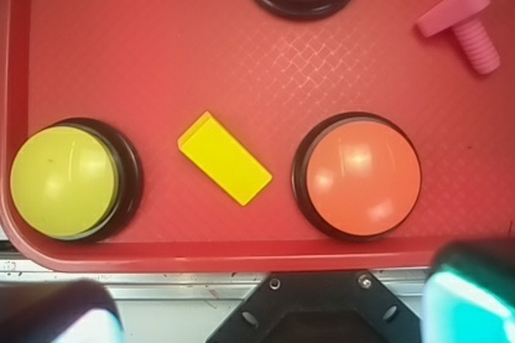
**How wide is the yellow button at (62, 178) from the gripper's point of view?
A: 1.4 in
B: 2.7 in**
B

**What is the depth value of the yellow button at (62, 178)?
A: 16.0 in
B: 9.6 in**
B

